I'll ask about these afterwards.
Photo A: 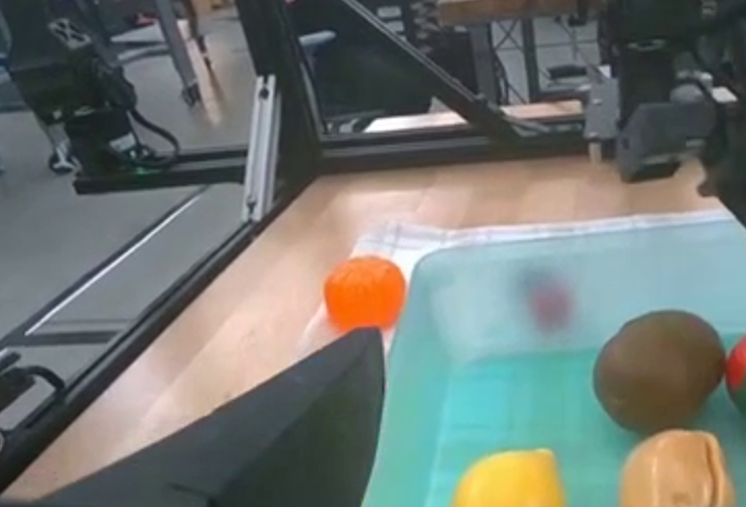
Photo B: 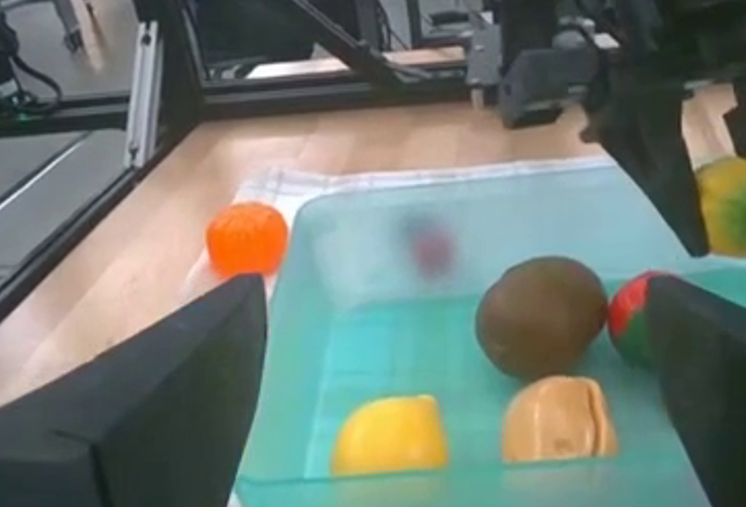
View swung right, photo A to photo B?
yes

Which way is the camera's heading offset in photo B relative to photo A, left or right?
right

